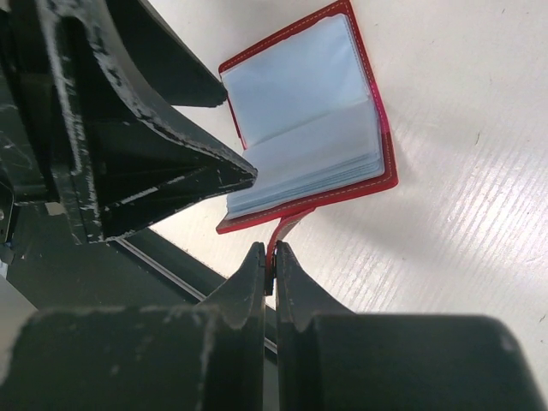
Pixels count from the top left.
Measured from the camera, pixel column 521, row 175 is 18.4 cm away.
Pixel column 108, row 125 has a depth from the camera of 11.0 cm.
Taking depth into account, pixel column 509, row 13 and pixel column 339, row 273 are 17.9 cm apart.
